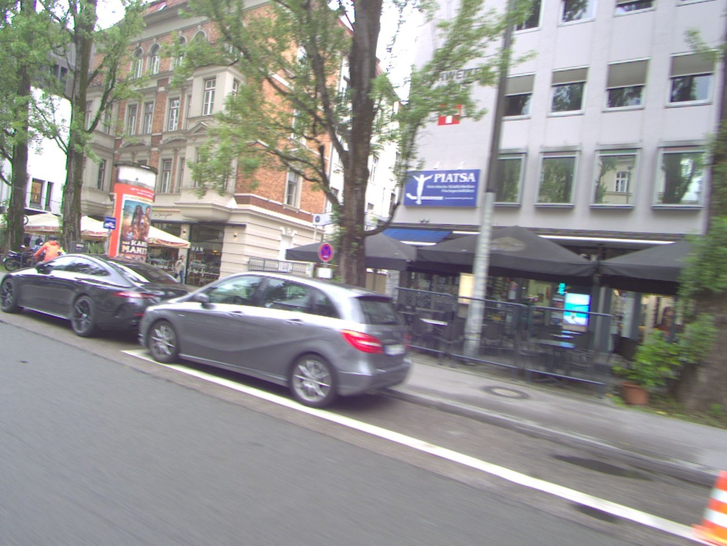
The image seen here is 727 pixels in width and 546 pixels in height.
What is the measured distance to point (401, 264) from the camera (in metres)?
11.3

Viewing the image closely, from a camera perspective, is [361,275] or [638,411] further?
[361,275]

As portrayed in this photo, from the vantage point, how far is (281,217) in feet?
82.2

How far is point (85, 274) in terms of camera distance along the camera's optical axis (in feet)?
26.7

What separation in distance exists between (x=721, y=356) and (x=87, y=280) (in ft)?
35.8

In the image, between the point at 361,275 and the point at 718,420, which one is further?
the point at 361,275

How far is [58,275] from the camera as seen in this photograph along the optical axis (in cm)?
831

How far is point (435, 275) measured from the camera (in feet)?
59.0

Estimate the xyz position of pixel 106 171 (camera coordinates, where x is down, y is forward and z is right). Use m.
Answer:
(-6.52, 29.43, -17.17)

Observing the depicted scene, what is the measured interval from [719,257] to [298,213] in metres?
21.5

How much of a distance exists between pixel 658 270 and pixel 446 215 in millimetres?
9425

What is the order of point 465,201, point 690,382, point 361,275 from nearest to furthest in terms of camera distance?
point 690,382
point 361,275
point 465,201

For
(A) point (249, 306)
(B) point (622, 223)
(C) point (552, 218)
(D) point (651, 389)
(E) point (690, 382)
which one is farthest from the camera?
(C) point (552, 218)

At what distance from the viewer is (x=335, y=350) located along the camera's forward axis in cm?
528

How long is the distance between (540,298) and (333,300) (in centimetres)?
1818

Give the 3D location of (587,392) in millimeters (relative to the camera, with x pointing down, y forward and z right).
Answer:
(2104, 8336, 4094)

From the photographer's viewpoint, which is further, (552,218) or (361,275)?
(552,218)

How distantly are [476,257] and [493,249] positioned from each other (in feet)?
2.22

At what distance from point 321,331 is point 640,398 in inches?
239

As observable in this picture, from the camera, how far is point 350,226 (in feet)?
36.3

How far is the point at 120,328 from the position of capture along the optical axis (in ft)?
24.4

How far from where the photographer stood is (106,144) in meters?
29.3

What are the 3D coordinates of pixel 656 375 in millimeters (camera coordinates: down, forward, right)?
(1710, 7959, 5082)
